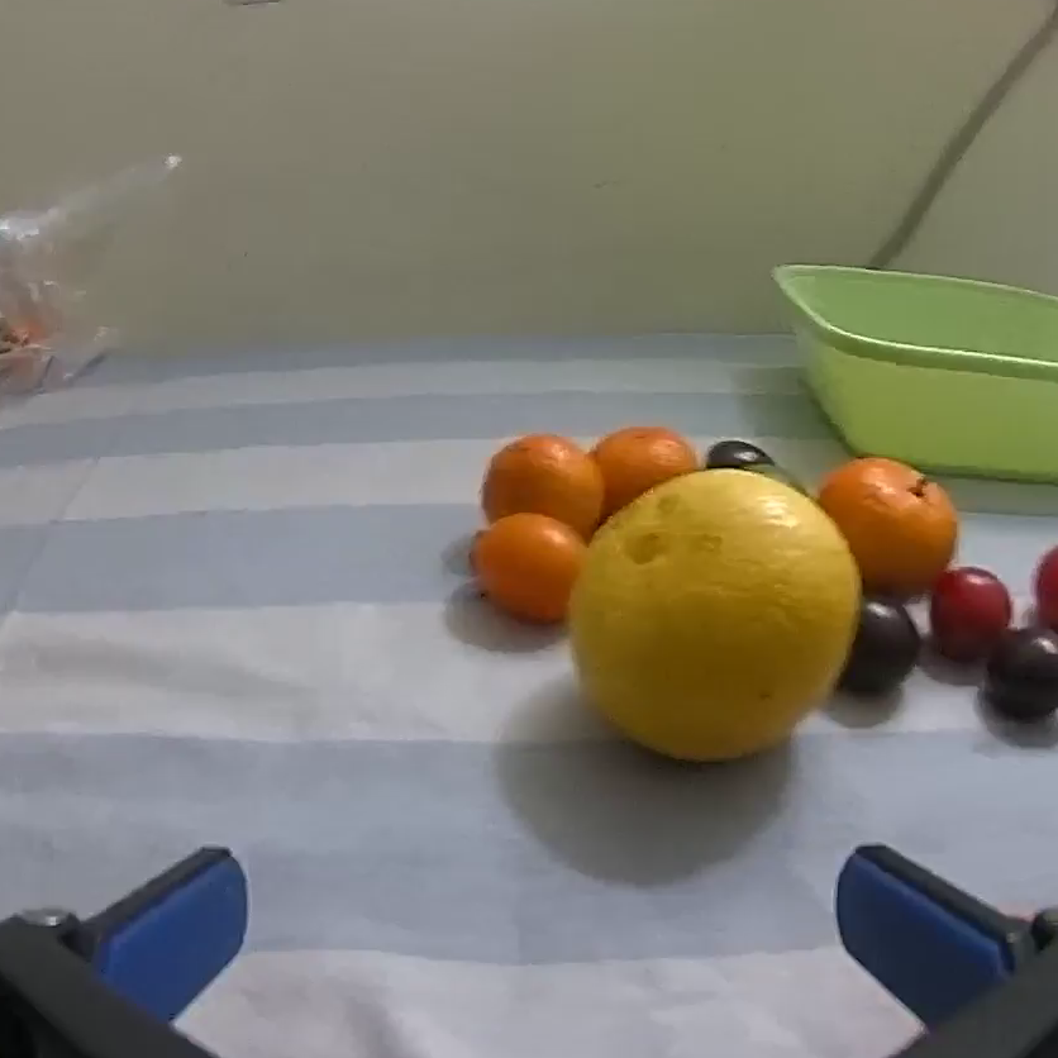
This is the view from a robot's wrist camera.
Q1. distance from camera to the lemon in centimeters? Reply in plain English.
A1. It's 18.8 centimeters away.

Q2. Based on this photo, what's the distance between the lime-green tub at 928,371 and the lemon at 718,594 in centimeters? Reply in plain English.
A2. It comes to 18.2 centimeters.

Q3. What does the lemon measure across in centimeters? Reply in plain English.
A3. Approximately 6.1 centimeters.

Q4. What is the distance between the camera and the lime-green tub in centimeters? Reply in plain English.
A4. It's roughly 31.1 centimeters from the lens.

